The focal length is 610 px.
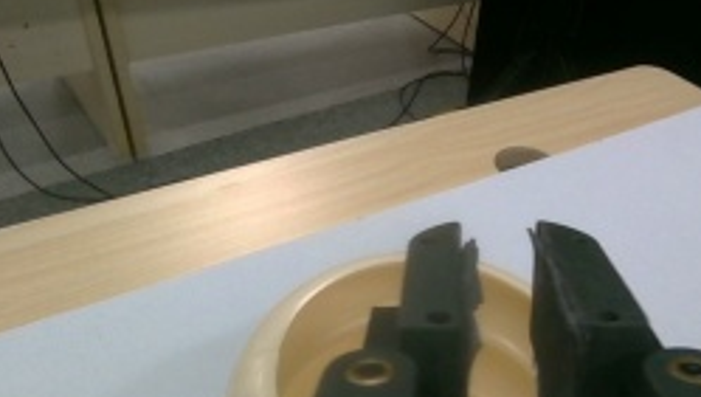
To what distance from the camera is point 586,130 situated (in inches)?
18.60

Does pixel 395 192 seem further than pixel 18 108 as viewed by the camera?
No

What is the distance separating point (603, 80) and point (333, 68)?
1395 millimetres

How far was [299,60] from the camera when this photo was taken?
1805mm

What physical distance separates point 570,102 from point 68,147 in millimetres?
1267

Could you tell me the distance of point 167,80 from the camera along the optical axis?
63.94 inches

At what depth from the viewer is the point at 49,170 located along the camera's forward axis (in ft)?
4.790

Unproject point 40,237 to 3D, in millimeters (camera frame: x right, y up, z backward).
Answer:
(-165, -22, -355)

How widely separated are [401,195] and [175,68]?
136.2 cm

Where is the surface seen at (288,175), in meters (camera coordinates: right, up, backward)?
(-0.038, 0.014, -0.409)

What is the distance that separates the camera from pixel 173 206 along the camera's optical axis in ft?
1.246

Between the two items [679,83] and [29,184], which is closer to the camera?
[679,83]

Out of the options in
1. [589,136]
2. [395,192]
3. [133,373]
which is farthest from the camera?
[589,136]

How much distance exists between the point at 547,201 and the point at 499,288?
208 millimetres

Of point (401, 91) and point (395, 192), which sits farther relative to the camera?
point (401, 91)

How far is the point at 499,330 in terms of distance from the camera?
178 millimetres

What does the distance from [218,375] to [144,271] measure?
0.097m

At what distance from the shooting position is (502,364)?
184 mm

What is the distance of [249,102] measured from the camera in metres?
1.740

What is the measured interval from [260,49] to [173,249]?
1464mm

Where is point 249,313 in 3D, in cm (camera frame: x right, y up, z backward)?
(-4.5, -5.3, -28.7)

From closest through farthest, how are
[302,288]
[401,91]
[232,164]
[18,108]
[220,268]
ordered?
[302,288] < [220,268] < [18,108] < [232,164] < [401,91]

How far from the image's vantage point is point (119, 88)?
1410 millimetres
